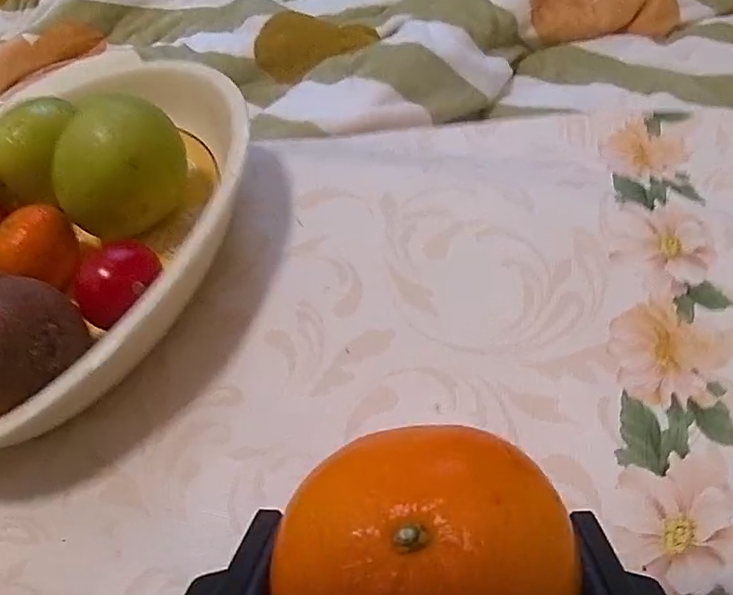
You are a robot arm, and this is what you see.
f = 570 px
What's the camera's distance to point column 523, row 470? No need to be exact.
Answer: 9 centimetres
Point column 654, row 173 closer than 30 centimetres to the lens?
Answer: yes
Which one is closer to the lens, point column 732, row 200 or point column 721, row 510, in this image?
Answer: point column 721, row 510
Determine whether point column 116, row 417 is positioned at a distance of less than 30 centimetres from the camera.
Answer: yes
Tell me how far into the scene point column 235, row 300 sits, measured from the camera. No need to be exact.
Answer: 19 centimetres
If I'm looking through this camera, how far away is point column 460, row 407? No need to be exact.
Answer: 16 centimetres
